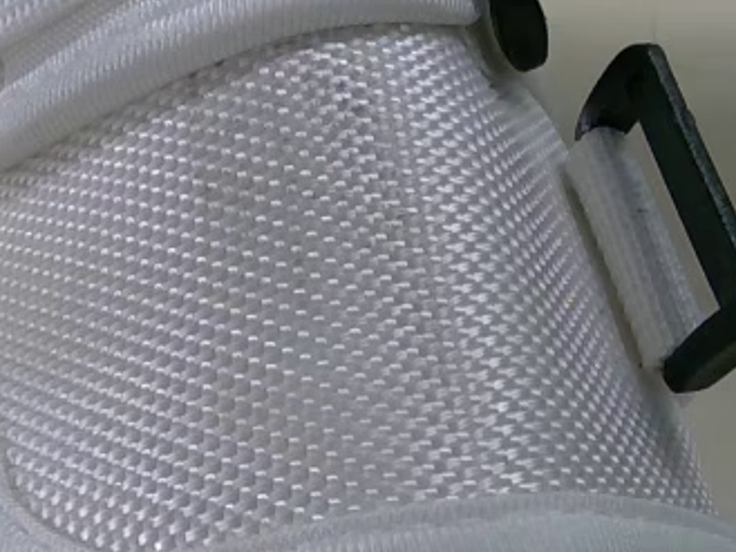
Query: Give the true size of the white strap at (602, 168) along its longest axis. I need it in centimetres.
Result: 2.5 cm
